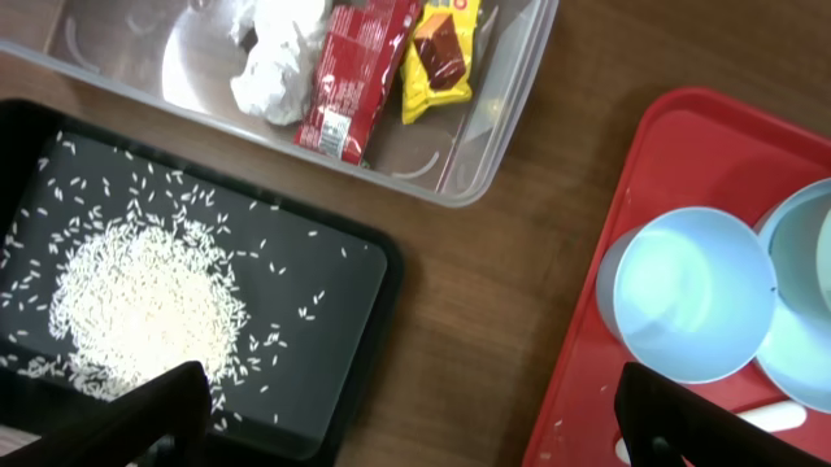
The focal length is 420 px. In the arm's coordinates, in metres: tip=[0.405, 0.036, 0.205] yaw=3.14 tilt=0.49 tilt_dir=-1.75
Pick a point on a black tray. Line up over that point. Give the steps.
Black tray: pixel (327, 369)
Going straight down, the gripper lands at: (386, 290)
Error right in the image ≈ -0.041 m
Error up in the image ≈ -0.056 m
Image right, in the arm's axes = (cos(yaw), sin(yaw)) = (cos(3.14), sin(3.14)) = (-1.000, 0.002)
Image up, in the arm's axes = (-sin(yaw), cos(yaw)) = (-0.002, -1.000)
Move = error right × image right + error up × image up = -0.041 × (-1.000, 0.002) + (-0.056) × (-0.002, -1.000) = (0.041, 0.056) m
New position = tip + move = (0.405, 0.036) + (0.041, 0.056) = (0.446, 0.092) m
Distance to move = √(0.041² + 0.056²) = 0.069 m
Lined up to begin with (within 0.02 m)? 0.069 ≥ 0.02, so no
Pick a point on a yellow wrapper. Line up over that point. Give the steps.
Yellow wrapper: pixel (439, 51)
Going straight down, the gripper lands at: (386, 290)
Error right in the image ≈ 0.030 m
Error up in the image ≈ 0.155 m
Image right, in the arm's axes = (cos(yaw), sin(yaw)) = (cos(3.14), sin(3.14)) = (-1.000, 0.002)
Image up, in the arm's axes = (-sin(yaw), cos(yaw)) = (-0.002, -1.000)
Move = error right × image right + error up × image up = 0.030 × (-1.000, 0.002) + 0.155 × (-0.002, -1.000) = (-0.030, -0.155) m
New position = tip + move = (0.405, 0.036) + (-0.030, -0.155) = (0.375, -0.119) m
Distance to move = √((-0.030)² + (-0.155)²) = 0.158 m
Lined up to begin with (within 0.02 m)? 0.158 ≥ 0.02, so no
